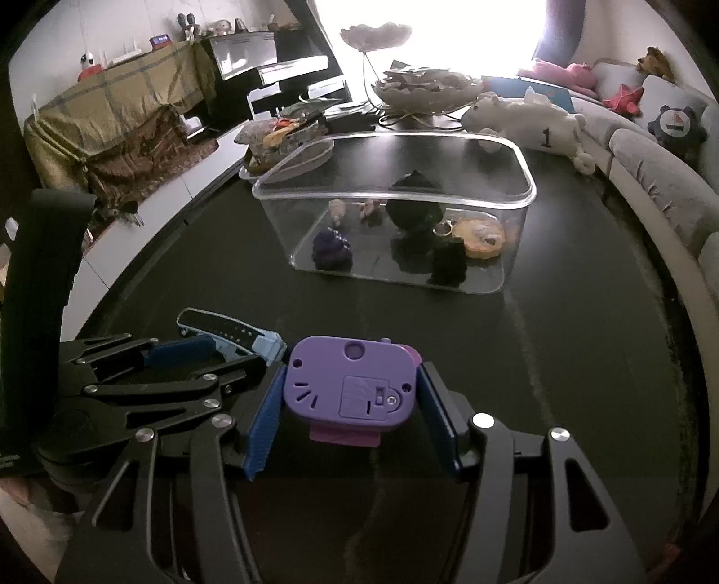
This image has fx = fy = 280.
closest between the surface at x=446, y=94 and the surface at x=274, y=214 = surface at x=274, y=214
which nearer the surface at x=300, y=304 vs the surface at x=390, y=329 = surface at x=390, y=329
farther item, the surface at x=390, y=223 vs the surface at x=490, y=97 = surface at x=490, y=97
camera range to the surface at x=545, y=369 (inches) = 6.3
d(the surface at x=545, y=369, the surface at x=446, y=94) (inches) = 22.0
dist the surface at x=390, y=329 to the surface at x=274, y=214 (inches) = 5.5
